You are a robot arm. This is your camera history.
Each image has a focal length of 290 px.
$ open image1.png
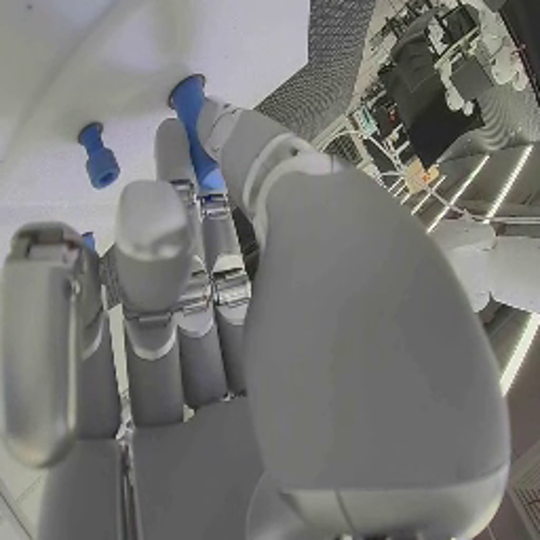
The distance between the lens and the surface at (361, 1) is 18.2 cm.
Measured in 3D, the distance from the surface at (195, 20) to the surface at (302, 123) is 34.0 cm.
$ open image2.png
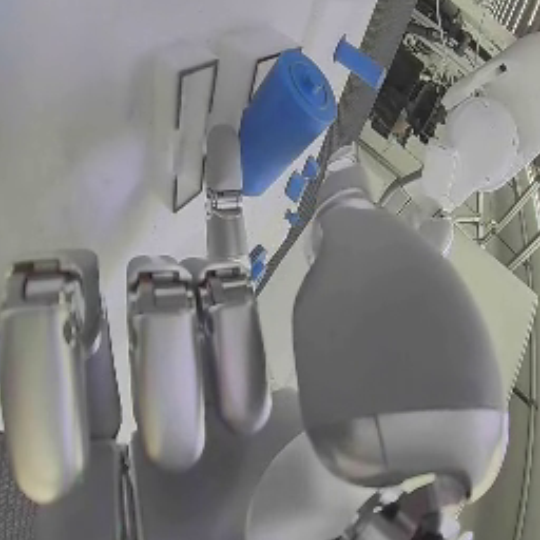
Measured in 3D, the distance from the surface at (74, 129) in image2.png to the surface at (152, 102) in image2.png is 3.1 cm.
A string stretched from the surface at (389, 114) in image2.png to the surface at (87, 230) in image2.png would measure 204.4 cm.
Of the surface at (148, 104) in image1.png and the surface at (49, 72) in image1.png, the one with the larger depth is the surface at (148, 104) in image1.png.
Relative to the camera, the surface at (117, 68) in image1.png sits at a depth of 9.0 cm.
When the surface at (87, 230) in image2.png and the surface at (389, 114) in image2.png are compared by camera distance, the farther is the surface at (389, 114) in image2.png.
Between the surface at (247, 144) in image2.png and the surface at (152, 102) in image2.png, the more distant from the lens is the surface at (247, 144) in image2.png.
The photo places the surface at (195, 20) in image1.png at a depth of 10.0 cm.
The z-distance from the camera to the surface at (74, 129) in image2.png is 7.1 cm.
